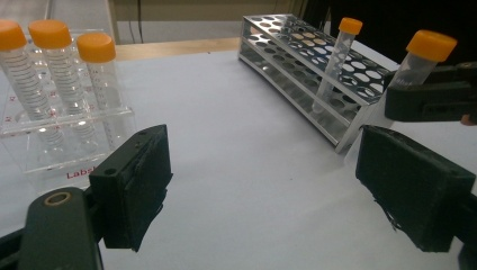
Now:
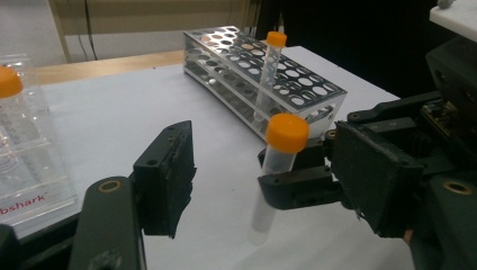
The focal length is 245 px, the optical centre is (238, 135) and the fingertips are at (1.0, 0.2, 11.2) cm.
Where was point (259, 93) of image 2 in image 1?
[321, 83]
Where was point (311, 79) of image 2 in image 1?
[378, 72]
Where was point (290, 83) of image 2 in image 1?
[357, 75]
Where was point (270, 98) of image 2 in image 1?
[335, 88]
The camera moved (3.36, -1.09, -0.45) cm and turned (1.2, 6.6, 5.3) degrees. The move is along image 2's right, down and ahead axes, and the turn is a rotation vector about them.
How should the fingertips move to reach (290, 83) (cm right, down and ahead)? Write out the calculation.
Same point in image 1: (357, 75)
Lens distortion: small
Corrected for the turn = (357, 75) rotated by (-1.2, -6.6, -5.3) degrees = (318, 74)
Disparity in x = 318 - 290 = 28 px
Pixels from centre = 318 - 238 = 80 px
Depth = (focal length × move right - pixels from centre × move ahead) / disparity = (245 × 3.36 - 80 × (-0.45)) / 28 = (823.2 - (-36)) / 28 = 859.2 / 28 = 30.7 cm
Right of the camera = (x - centre x) × depth / focal length = (290 - 238) × 30.7 / 245 = 6.5 cm
Down from the camera = (y - centre y) × depth / focal length = (83 - 135) × 30.7 / 245 = -6.5 cm
Offset = (right, down, depth) - fingertips = (6.5, -6.5, 30.7) - (1.0, 0.2, 11.2) = (5.5, -6.7, 19.5) cm
Between the fingers? no
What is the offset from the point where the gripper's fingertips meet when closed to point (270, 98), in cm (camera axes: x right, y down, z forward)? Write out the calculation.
Same point in image 1: (335, 88)
Lens distortion: small
Corrected for the turn = (335, 88) rotated by (-1.2, -6.6, -5.3) degrees = (299, 88)
Disparity in x = 299 - 270 = 29 px
Pixels from centre = 299 - 238 = 61 px
Depth = (focal length × move right - pixels from centre × move ahead) / disparity = (245 × 3.36 - 61 × (-0.45)) / 29 = (823.2 - (-27.45)) / 29 = 850.65 / 29 = 29.3 cm
Right of the camera = (x - centre x) × depth / focal length = (270 - 238) × 29.3 / 245 = 3.8 cm
Down from the camera = (y - centre y) × depth / focal length = (98 - 135) × 29.3 / 245 = -4.4 cm
Offset = (right, down, depth) - fingertips = (3.8, -4.4, 29.3) - (1.0, 0.2, 11.2) = (2.8, -4.6, 18.1) cm
Between the fingers? no
